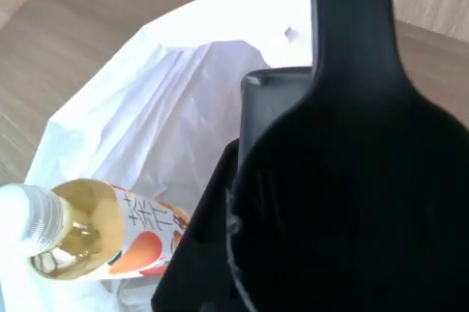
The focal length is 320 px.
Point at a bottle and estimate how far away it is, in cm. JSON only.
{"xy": [91, 232], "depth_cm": 20.9}
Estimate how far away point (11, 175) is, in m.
0.39
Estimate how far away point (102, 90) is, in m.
0.27
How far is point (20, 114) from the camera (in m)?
0.42
